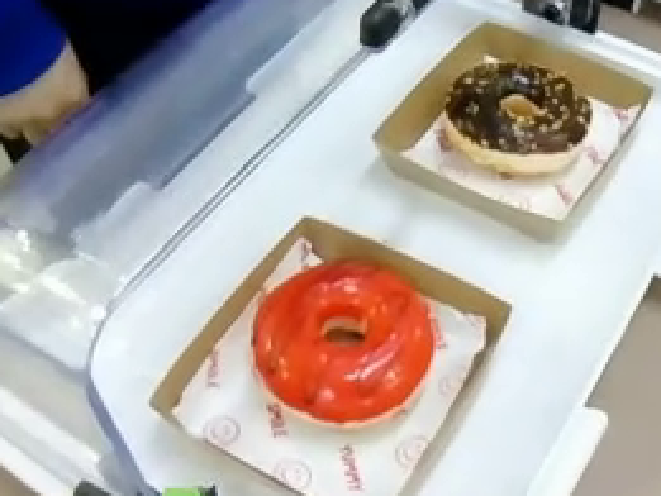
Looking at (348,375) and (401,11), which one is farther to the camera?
(348,375)

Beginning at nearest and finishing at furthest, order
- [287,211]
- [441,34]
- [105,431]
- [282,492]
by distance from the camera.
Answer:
[105,431], [282,492], [287,211], [441,34]

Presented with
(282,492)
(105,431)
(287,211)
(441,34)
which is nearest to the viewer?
(105,431)

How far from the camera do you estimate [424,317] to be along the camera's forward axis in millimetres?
461

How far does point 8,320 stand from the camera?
322 mm

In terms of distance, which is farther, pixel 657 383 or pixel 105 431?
pixel 657 383

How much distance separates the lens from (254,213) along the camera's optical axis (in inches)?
21.67

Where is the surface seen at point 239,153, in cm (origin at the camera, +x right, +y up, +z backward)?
(-3.3, 3.4, -32.5)

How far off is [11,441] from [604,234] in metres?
0.351

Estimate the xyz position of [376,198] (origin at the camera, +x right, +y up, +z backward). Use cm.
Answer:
(2.7, 3.0, -55.4)

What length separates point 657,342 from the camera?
1.585 feet

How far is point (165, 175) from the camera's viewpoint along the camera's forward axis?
12.83 inches

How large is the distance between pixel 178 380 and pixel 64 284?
163 millimetres

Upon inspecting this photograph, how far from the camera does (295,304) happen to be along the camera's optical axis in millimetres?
463

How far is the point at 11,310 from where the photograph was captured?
32.1cm

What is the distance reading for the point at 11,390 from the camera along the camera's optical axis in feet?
1.216

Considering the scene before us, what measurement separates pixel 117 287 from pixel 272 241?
0.783ft

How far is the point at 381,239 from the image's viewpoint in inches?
20.96

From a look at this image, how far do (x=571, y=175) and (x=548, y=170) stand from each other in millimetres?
18

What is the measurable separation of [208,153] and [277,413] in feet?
0.586

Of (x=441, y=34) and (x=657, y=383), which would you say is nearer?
(x=657, y=383)

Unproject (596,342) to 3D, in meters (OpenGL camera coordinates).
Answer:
(0.143, -0.052, -0.480)

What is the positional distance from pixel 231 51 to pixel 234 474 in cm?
20.8
